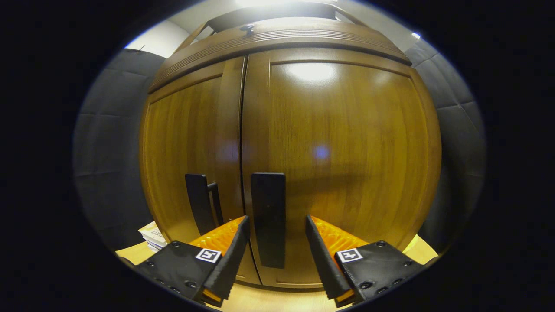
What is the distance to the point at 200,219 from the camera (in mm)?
133

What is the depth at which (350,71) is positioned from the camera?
0.121 m

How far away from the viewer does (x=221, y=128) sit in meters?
0.158

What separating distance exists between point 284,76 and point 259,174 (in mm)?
129

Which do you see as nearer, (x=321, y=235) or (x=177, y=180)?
(x=321, y=235)

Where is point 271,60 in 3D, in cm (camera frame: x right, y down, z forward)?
(-0.9, -14.6, 14.0)

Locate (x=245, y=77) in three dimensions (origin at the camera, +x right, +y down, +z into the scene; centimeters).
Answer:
(-4.3, -12.0, 14.9)

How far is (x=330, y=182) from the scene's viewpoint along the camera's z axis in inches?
5.35

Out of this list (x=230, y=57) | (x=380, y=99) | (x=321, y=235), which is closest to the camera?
(x=321, y=235)

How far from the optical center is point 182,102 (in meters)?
0.170

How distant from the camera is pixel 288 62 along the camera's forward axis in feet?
0.444

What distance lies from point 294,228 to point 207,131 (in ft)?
0.576

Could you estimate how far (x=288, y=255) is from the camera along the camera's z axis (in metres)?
0.153

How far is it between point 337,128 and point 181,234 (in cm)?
34.5

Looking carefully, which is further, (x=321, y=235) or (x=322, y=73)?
(x=322, y=73)

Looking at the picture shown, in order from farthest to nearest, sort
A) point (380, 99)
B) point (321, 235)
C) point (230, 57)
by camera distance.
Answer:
point (230, 57)
point (380, 99)
point (321, 235)

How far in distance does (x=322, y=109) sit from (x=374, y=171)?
0.094m

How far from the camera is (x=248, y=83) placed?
0.482ft

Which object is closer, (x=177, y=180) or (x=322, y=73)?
(x=322, y=73)

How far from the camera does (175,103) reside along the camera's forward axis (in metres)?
0.173

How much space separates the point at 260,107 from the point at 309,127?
6.1 centimetres

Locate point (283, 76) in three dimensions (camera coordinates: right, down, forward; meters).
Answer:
(0.006, -0.111, 0.138)

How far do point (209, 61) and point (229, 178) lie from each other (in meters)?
0.220
